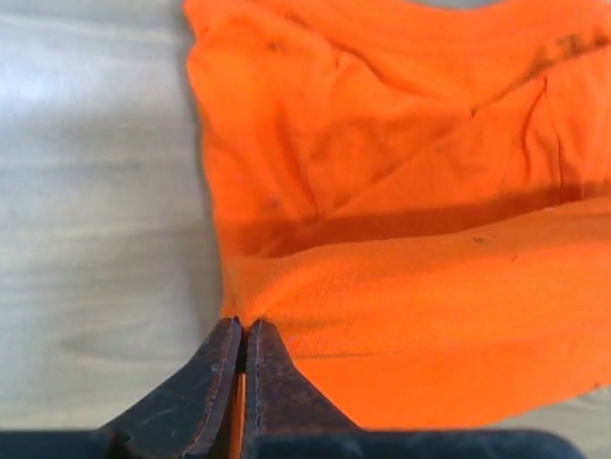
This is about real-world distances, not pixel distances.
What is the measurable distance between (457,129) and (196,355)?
0.210 metres

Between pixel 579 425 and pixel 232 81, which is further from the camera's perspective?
pixel 579 425

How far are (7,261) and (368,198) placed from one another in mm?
164

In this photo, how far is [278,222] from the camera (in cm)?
25.5

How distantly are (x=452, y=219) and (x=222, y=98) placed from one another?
0.132 metres

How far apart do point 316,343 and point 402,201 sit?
14.0 centimetres

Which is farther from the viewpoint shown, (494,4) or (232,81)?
(494,4)

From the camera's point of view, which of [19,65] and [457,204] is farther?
[457,204]

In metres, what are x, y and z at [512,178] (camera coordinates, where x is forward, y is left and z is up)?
(0.297, -0.107, 0.026)

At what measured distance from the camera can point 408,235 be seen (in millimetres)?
280

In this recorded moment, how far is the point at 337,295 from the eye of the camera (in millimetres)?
148

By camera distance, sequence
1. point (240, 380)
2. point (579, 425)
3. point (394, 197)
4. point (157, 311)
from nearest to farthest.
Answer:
point (240, 380) → point (157, 311) → point (394, 197) → point (579, 425)

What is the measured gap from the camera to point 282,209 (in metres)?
0.255

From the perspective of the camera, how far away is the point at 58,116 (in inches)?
8.65

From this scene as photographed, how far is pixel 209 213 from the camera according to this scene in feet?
0.811

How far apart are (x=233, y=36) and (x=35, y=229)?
11.5cm

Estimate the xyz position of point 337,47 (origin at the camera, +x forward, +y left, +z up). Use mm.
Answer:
(252, -14, 80)

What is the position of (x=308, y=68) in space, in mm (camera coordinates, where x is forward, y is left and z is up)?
(245, -1, 69)

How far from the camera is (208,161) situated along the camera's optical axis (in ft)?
0.791

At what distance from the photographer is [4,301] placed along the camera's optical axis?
0.734ft

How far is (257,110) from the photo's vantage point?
24.3 centimetres

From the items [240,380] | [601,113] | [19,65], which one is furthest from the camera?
[601,113]
